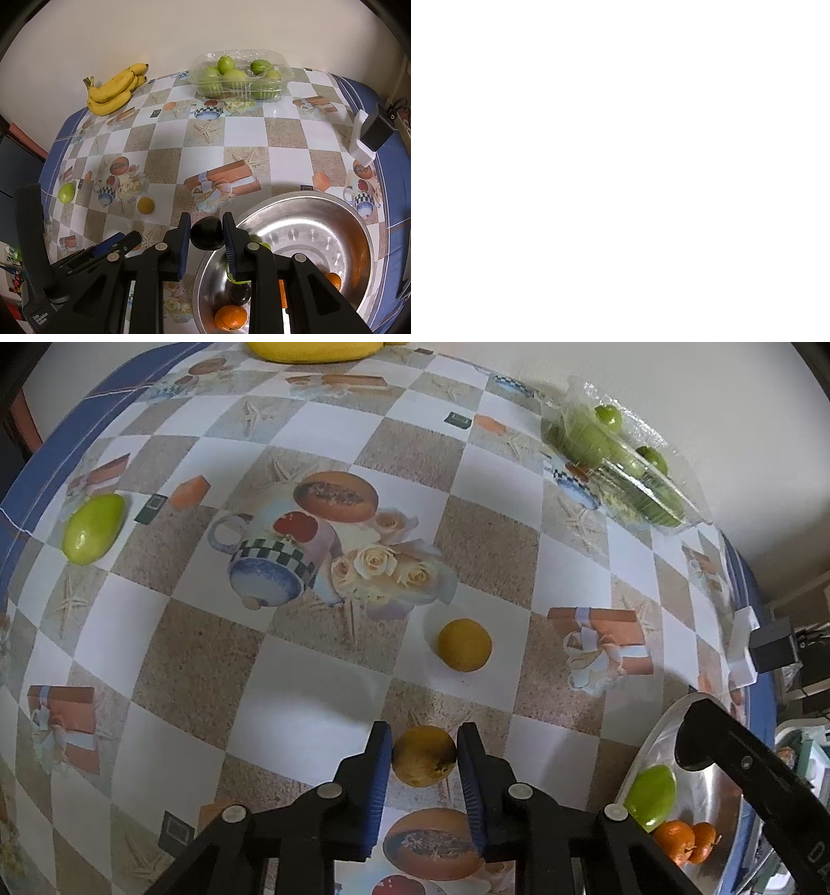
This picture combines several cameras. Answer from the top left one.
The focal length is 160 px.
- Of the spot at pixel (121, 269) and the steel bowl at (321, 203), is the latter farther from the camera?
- Yes.
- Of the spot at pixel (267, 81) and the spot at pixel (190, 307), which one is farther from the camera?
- The spot at pixel (267, 81).
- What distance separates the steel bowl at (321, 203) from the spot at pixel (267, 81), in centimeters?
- 19.6 cm.
